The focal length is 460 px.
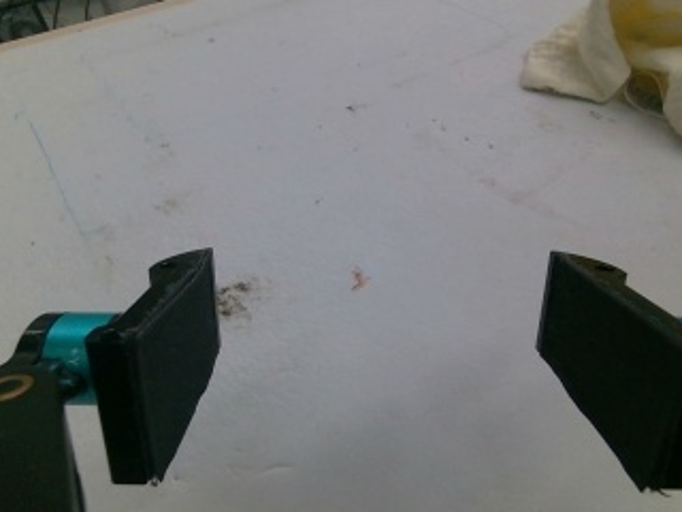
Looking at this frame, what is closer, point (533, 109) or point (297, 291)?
point (297, 291)

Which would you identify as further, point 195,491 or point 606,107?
point 606,107

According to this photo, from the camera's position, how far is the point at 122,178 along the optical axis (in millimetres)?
253

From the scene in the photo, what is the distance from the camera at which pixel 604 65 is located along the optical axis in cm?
28.4

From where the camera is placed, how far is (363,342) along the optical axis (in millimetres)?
180

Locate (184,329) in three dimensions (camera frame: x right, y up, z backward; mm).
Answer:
(-28, -13, -83)

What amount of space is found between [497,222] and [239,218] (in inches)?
4.90

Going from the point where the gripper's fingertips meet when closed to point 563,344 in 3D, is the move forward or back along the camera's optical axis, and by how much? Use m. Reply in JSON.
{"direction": "back", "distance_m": 0.017}

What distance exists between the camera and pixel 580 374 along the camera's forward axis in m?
0.090

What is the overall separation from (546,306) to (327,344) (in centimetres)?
9.2

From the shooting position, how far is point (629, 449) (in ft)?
0.252

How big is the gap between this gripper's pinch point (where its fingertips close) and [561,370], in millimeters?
45

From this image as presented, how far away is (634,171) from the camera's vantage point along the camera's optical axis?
0.243m

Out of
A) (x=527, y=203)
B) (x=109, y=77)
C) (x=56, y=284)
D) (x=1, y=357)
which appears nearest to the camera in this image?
(x=1, y=357)

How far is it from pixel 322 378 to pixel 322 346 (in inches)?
0.53

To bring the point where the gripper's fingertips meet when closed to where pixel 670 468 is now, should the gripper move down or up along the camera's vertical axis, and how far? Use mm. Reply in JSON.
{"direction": "down", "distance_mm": 25}

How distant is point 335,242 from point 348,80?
0.152 meters

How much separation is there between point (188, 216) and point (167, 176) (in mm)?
38

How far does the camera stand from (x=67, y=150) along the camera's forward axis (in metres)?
0.272

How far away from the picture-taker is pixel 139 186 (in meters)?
0.246

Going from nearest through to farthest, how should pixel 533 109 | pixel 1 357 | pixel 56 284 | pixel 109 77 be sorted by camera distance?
pixel 1 357
pixel 56 284
pixel 533 109
pixel 109 77

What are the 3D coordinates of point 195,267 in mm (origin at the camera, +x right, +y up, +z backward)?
(-29, -2, -92)

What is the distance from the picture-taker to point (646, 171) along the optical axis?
0.795ft

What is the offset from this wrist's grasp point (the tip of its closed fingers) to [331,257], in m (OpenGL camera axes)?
(-0.012, 0.007, -0.096)

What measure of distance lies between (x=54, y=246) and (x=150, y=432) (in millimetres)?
188

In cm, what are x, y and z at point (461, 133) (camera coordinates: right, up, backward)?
(7.0, 7.1, -26.9)
